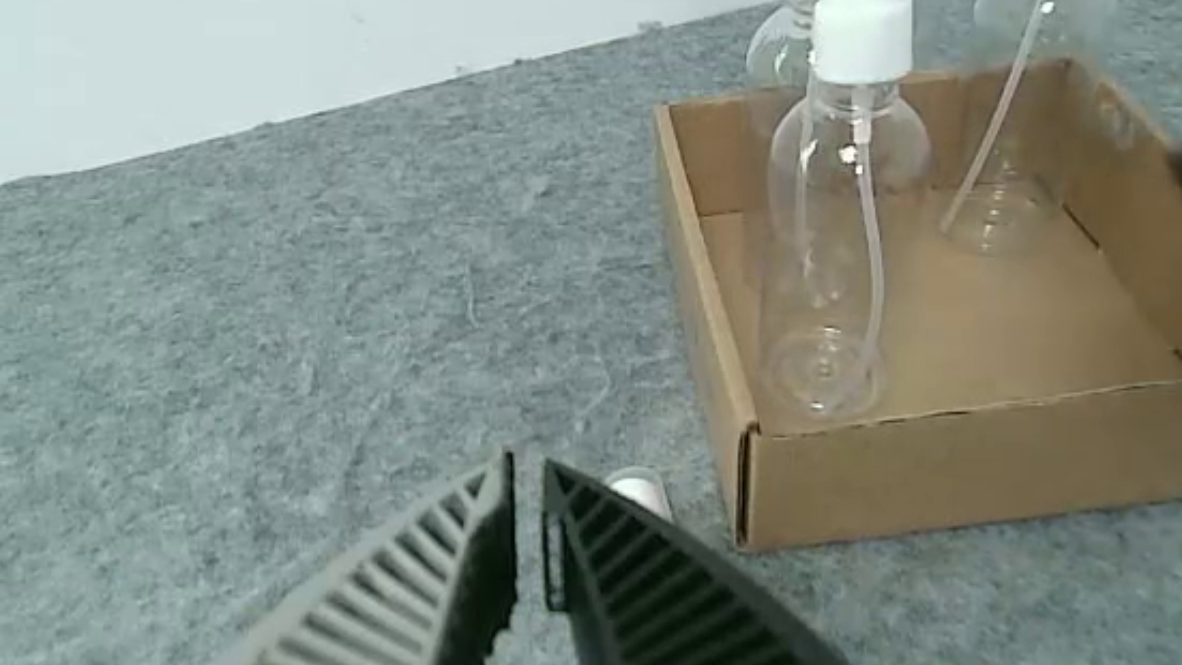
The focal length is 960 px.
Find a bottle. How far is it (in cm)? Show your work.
Location: (1043, 9)
Opposite edges: (978, 0), (1106, 36)
Span in pixels = √((1106 - 978)² + (36 - 0)²) = 133 px
True span ≈ 3.8 cm
Distance from the camera = focal length × true span / span in pixels = 960 × 3.8 / 133 = 27.4 cm
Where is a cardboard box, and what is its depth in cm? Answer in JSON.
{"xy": [1120, 365], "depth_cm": 27.3}
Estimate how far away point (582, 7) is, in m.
0.433
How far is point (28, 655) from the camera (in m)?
0.240
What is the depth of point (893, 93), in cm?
21.1
